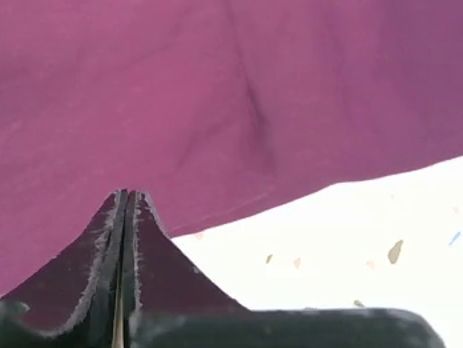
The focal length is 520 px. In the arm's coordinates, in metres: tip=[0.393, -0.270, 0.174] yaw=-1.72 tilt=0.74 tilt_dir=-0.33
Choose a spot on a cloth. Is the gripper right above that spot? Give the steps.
Cloth: at (228, 0)
Going straight down, the gripper lands at: (97, 122)
Gap right in the picture: about 0.077 m
Gap up in the picture: about 0.071 m
Picture right, in the arm's axes = (cos(yaw), sin(yaw)) = (cos(-1.72), sin(-1.72)) = (-0.149, -0.989)
Picture up, in the arm's axes = (-sin(yaw), cos(yaw)) = (0.989, -0.149)
Move = gap right * picture right + gap up * picture up = 0.077 * (-0.149, -0.989) + 0.071 * (0.989, -0.149) = (0.059, -0.087) m
New position = tip + move = (0.393, -0.270) + (0.059, -0.087) = (0.452, -0.357) m
Length of the move = sqrt(0.059^2 + (-0.087)^2) = 0.105 m
Lined up (within 0.02 m)? 0.105 >= 0.02, so no
